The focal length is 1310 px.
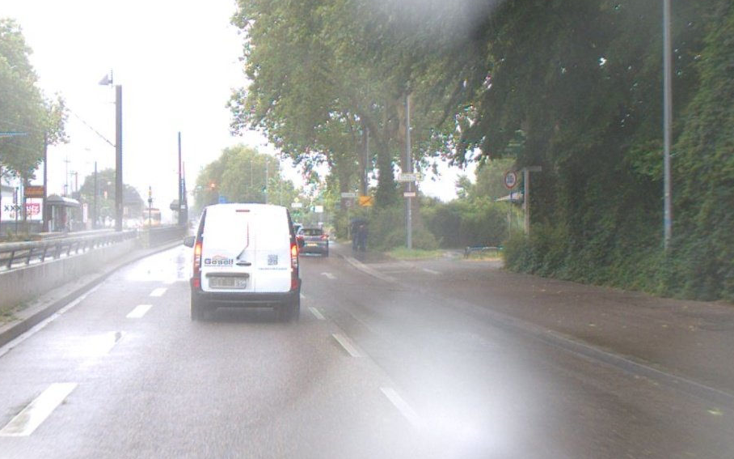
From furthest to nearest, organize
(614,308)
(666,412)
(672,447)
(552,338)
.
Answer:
(614,308) > (552,338) > (666,412) > (672,447)

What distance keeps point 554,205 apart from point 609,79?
38.2ft

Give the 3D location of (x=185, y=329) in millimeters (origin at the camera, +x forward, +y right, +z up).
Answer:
(18686, -2611, -1364)

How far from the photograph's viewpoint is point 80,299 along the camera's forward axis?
2564cm

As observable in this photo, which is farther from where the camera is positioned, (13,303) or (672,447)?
(13,303)

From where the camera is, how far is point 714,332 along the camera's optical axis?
17.8m

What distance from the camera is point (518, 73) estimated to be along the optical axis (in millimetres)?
31189

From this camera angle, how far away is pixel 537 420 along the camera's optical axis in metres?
10.6

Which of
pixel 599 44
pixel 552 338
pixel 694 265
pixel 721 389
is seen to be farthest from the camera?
pixel 599 44

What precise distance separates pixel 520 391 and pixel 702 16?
16.5m

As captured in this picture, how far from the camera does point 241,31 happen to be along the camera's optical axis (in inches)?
2552

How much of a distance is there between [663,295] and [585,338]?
7.68 m

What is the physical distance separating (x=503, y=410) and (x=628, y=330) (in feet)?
24.6

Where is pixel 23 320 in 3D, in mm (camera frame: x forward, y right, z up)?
(18244, -4872, -1231)

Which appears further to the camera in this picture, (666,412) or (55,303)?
(55,303)

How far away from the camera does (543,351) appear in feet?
55.4

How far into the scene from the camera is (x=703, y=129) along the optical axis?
23307mm

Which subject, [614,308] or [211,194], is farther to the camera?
[614,308]

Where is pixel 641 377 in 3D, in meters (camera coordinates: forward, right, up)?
(14.02, 2.88, -1.49)

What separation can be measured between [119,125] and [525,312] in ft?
112

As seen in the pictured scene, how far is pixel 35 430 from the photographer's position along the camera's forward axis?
9.52m

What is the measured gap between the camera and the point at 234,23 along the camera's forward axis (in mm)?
64758

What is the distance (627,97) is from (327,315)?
1062cm
